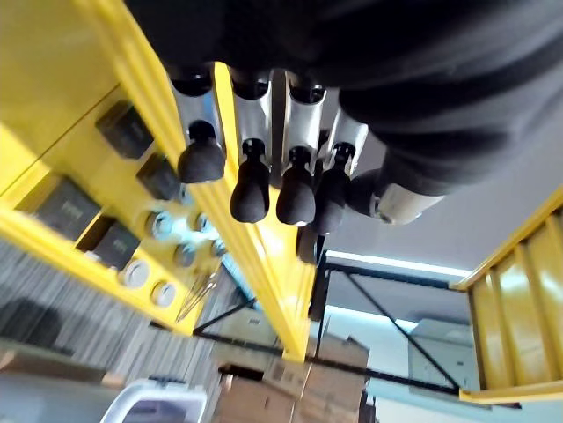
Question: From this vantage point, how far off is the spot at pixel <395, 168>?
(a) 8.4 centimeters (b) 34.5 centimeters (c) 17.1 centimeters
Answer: a

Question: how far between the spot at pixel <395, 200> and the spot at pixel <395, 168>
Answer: 1.5 centimeters

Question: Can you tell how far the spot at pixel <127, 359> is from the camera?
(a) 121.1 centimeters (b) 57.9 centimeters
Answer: a

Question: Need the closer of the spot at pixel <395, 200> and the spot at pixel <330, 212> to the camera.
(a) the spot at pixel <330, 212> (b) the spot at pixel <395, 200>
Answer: b

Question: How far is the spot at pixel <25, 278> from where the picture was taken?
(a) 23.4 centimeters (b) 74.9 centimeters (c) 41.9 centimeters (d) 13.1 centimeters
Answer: b

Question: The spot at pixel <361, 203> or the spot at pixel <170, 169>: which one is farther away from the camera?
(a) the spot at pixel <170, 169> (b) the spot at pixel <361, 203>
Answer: a

